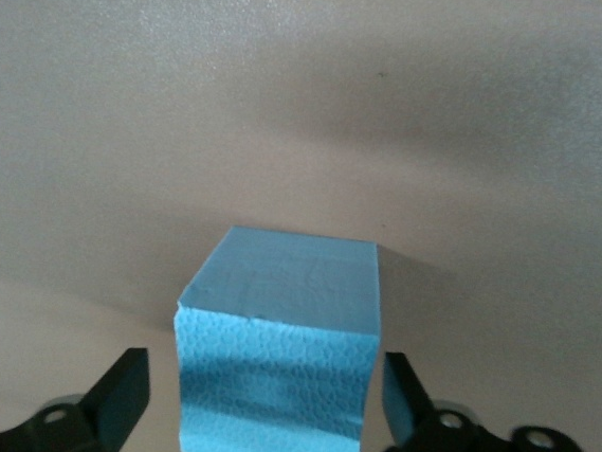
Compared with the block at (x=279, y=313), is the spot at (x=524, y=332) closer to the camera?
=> nope
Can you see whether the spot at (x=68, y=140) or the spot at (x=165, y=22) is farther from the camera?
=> the spot at (x=68, y=140)
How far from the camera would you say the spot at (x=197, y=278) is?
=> ~12.3cm
